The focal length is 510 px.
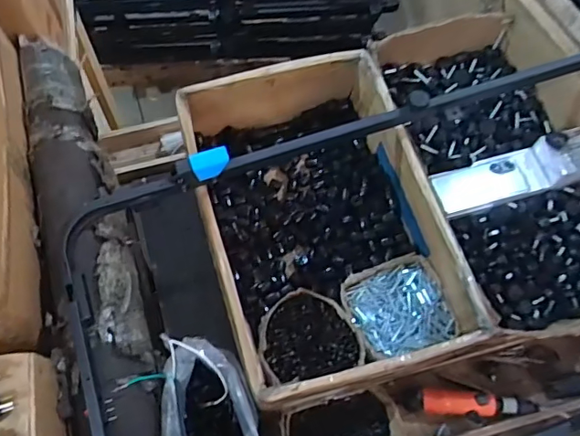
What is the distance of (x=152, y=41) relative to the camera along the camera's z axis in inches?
68.31

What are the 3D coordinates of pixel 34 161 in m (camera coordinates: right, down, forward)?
(-0.407, -0.090, 0.788)

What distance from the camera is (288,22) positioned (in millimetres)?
1798

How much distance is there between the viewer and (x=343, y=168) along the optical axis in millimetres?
975

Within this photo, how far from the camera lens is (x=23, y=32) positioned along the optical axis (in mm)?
868

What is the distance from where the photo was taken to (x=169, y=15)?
65.20 inches

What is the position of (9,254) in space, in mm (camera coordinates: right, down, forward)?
(-361, 47, 629)

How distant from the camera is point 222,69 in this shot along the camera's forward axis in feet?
6.062

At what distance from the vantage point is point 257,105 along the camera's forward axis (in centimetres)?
95.8

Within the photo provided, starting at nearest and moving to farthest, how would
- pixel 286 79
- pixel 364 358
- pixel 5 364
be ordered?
1. pixel 5 364
2. pixel 364 358
3. pixel 286 79

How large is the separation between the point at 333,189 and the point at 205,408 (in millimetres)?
449

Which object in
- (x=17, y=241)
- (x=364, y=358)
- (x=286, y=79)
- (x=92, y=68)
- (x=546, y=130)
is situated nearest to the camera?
(x=17, y=241)

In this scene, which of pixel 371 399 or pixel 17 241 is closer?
pixel 17 241

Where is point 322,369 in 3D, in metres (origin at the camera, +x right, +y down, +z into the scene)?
(0.049, 0.235, 0.788)

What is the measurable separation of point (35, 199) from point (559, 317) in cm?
86.6

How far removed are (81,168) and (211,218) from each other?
0.717 ft

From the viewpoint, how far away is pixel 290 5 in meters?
1.687

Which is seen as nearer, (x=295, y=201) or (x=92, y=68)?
(x=295, y=201)

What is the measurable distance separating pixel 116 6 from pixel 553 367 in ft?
4.996

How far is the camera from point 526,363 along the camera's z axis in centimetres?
91.0

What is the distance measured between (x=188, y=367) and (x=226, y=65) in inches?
54.64

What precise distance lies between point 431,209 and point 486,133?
0.328 m

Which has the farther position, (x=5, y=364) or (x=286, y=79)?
(x=286, y=79)
